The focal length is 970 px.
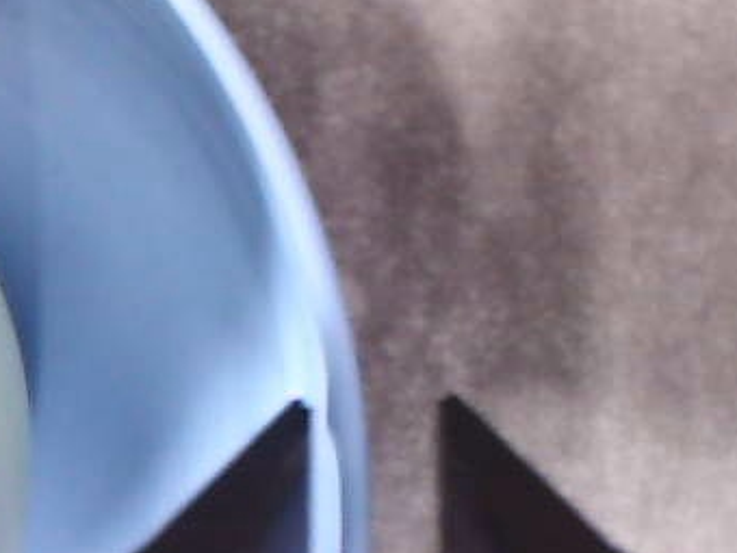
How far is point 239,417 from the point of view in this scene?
136mm

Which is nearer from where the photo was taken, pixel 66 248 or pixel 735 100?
pixel 735 100

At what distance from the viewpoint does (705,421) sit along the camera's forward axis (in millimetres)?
128

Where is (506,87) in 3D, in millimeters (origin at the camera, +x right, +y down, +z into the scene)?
(19, -26, 131)

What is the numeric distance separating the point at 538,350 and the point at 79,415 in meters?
0.067

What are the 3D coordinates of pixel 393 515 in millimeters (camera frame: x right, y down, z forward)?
(4, 34, 145)

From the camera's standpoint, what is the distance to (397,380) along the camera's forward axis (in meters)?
0.141

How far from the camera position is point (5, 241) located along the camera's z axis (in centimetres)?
14.5

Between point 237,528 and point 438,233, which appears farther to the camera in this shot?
point 438,233

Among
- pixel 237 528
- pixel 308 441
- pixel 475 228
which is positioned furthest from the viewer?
pixel 475 228

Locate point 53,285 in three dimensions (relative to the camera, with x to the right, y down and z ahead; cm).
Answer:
(-4.6, 0.1, 14.3)

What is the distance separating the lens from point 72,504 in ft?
0.484

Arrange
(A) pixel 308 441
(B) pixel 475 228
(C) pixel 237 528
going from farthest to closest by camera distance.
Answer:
1. (B) pixel 475 228
2. (A) pixel 308 441
3. (C) pixel 237 528

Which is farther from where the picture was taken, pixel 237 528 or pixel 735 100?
pixel 735 100

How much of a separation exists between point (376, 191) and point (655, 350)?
43 mm

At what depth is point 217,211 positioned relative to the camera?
0.132 m

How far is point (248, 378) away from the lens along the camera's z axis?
134mm

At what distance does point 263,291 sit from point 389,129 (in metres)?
0.029

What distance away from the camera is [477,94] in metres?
0.132

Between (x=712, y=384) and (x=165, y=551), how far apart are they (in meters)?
0.074

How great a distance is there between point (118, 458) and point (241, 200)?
44 mm

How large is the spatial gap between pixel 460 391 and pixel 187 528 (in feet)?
0.183

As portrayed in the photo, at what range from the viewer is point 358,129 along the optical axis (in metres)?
0.138
